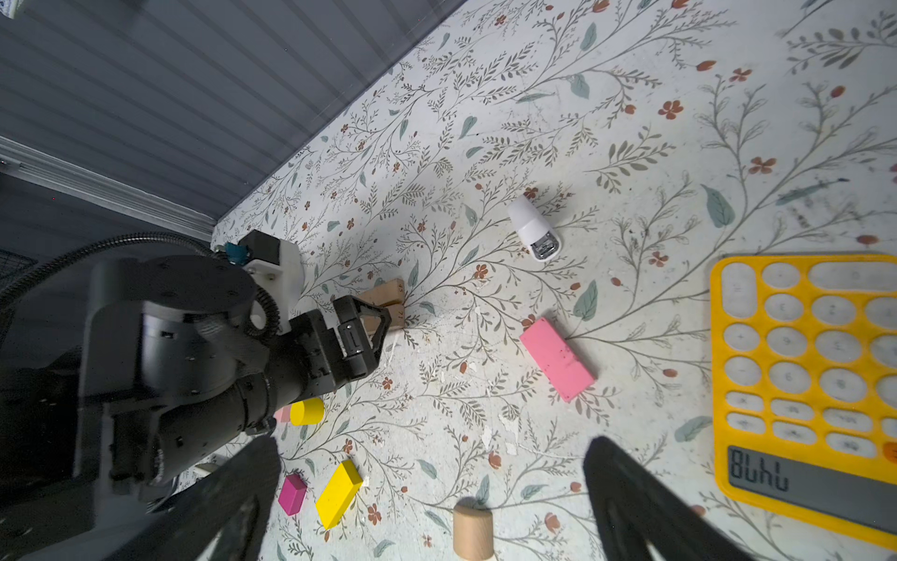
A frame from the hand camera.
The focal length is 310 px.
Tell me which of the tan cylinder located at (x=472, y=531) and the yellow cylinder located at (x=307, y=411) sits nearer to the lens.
the tan cylinder

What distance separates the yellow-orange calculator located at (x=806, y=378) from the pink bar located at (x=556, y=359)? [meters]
0.136 m

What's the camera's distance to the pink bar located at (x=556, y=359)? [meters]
0.255 m

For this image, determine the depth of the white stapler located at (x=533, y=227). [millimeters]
262 mm

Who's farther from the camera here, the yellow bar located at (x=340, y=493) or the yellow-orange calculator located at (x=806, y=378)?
the yellow bar

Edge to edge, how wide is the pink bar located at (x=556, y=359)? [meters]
0.028 m

